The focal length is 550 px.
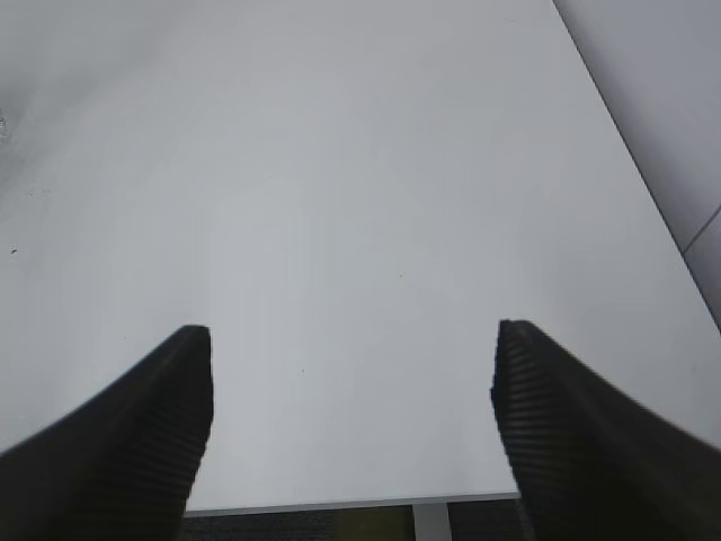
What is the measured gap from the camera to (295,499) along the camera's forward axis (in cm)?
32.3

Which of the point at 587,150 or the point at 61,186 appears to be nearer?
the point at 61,186

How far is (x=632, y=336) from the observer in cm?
39.6

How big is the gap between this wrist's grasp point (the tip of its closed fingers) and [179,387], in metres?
0.038

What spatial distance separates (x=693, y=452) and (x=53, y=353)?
38.7 cm

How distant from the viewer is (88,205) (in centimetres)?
44.1

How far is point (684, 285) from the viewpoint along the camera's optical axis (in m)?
0.423

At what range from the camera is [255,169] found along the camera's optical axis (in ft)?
1.551

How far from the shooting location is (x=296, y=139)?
0.497 metres

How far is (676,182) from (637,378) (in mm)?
212

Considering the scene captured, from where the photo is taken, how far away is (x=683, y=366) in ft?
1.256

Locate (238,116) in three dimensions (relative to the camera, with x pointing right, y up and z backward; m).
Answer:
(-0.115, 0.123, -0.510)

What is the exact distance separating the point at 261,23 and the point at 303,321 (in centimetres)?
36.7

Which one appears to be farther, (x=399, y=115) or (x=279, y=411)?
(x=399, y=115)

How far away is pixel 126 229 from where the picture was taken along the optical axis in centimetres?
42.9

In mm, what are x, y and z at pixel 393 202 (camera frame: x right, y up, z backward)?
(26, 40, -459)

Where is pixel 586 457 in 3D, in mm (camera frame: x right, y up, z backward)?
(32, -30, -80)

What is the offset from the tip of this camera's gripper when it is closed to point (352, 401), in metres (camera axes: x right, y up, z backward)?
(-0.006, -0.073, -0.237)

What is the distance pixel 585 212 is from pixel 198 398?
1.374 ft

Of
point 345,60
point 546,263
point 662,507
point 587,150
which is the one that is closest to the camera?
point 662,507

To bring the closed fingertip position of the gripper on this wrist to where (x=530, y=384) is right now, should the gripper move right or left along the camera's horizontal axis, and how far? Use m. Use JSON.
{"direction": "right", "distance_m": 0.032}

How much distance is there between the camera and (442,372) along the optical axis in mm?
373

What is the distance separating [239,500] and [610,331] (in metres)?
0.273

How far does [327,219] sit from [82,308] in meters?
0.188

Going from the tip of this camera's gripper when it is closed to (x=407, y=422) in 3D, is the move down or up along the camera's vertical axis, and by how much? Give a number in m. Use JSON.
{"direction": "down", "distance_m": 0.084}

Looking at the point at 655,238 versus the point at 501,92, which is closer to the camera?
the point at 655,238

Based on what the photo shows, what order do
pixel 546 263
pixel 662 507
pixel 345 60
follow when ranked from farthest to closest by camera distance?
pixel 345 60, pixel 546 263, pixel 662 507
